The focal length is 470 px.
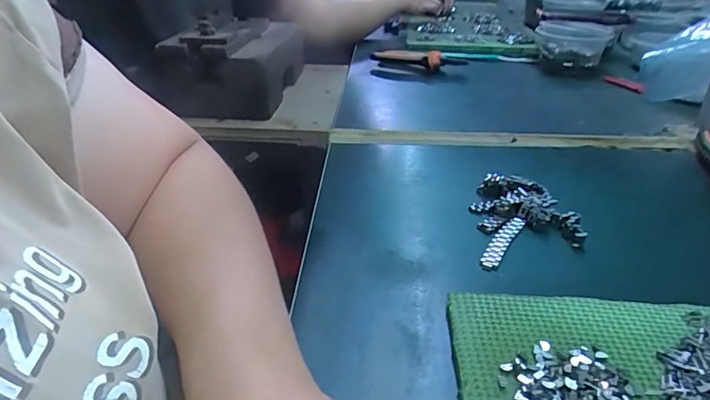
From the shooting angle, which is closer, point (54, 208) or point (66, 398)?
point (66, 398)

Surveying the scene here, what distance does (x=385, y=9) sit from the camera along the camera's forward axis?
1108 mm

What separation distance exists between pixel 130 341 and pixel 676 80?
0.73 metres

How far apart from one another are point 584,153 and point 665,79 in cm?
24.8

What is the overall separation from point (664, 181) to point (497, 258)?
24.0 centimetres

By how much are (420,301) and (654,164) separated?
1.152ft

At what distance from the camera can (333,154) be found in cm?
50.0

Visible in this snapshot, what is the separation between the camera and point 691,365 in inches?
9.57

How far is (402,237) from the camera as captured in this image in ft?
1.21

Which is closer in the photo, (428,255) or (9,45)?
(9,45)

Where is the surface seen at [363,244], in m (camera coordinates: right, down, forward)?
(0.007, 0.034, 0.361)

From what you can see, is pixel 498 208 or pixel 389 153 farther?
pixel 389 153

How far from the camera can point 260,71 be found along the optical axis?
0.58m

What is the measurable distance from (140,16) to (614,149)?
61.1 centimetres

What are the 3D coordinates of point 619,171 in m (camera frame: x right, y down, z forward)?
(0.270, -0.030, 0.481)

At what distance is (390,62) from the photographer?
0.83 m

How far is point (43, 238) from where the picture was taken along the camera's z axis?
0.583ft

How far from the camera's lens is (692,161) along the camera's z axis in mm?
497

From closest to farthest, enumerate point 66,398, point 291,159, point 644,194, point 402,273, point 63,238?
point 66,398, point 63,238, point 402,273, point 644,194, point 291,159

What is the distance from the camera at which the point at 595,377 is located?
9.42 inches

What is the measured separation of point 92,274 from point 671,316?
31.1 centimetres

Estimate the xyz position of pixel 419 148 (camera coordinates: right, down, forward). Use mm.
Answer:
(71, -56, 517)

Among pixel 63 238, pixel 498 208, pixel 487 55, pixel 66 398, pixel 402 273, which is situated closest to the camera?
pixel 66 398
